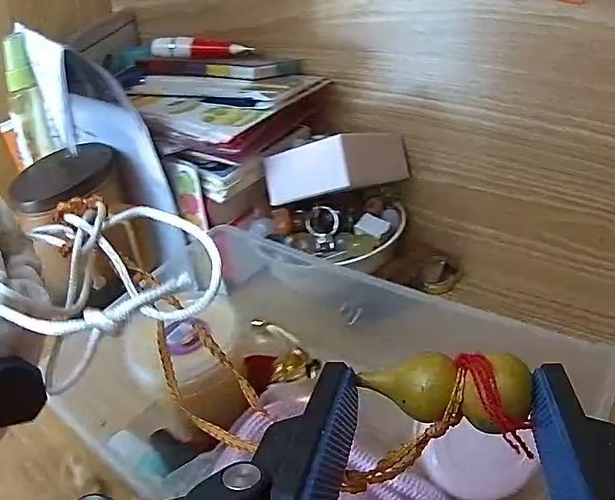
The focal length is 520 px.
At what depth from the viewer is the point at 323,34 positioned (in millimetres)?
360

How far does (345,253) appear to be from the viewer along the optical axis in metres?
0.330

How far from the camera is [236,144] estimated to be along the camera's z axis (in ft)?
1.086

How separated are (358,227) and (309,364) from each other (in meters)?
0.103

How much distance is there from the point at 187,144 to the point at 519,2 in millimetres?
228

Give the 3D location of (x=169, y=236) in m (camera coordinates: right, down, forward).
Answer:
(-0.105, -0.010, 0.381)

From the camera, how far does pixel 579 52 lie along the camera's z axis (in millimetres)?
252

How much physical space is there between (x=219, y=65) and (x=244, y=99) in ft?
0.155

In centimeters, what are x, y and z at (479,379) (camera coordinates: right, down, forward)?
(3.7, 2.9, 10.6)

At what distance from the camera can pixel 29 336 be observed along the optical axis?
12.2cm

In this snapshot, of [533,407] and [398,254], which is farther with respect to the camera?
[398,254]

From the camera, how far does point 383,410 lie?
28.1 centimetres

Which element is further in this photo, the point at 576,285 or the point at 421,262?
the point at 421,262

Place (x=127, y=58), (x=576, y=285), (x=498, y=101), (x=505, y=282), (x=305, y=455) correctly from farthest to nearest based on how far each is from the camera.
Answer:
1. (x=127, y=58)
2. (x=505, y=282)
3. (x=576, y=285)
4. (x=498, y=101)
5. (x=305, y=455)

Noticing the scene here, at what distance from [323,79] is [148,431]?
27.3cm

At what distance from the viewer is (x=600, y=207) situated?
11.40 inches

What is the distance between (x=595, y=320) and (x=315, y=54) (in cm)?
28.6

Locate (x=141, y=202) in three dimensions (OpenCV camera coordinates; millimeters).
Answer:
(-129, -36, 383)

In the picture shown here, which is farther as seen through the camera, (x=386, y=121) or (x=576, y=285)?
(x=386, y=121)

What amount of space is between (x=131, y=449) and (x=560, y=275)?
0.996 ft

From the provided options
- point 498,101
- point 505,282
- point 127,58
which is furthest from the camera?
point 127,58

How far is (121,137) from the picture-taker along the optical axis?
0.360 m

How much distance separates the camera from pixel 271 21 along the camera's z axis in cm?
38.4
